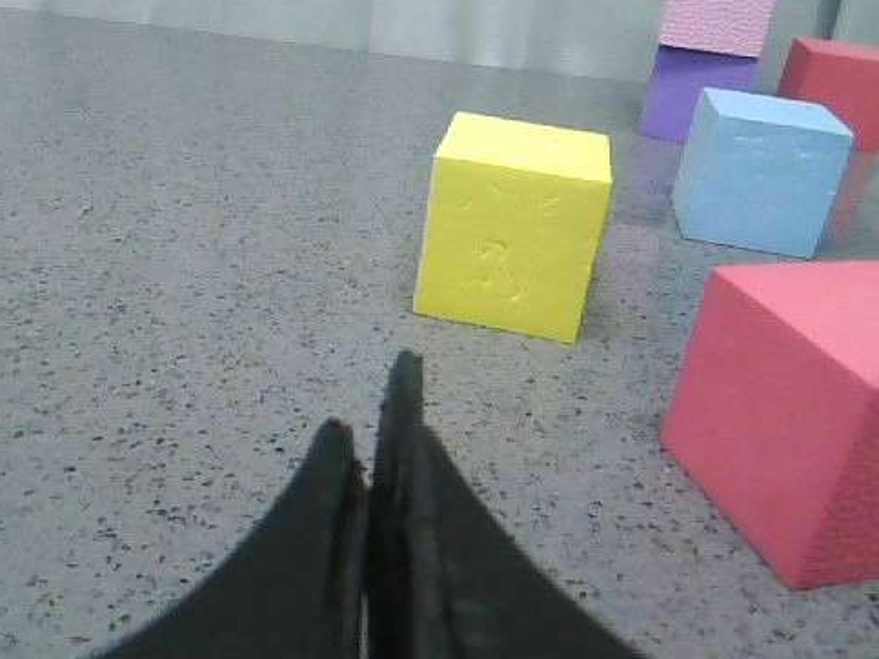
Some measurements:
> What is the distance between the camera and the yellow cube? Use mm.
306 mm
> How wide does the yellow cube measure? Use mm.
59 mm
